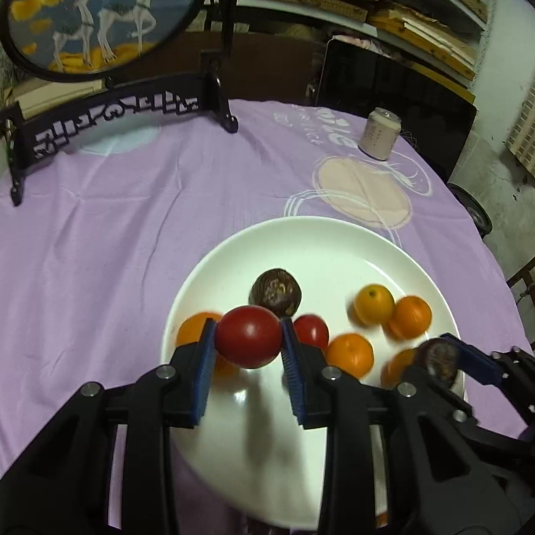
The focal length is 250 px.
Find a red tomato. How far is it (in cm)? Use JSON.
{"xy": [248, 334], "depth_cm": 10.4}
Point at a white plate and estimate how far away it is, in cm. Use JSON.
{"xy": [248, 448], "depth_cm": 13.5}
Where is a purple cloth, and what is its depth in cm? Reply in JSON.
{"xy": [60, 291], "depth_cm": 18.5}
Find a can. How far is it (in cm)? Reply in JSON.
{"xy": [381, 132], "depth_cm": 36.0}
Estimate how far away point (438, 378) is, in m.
0.105
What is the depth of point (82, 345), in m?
0.162
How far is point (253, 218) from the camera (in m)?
0.266
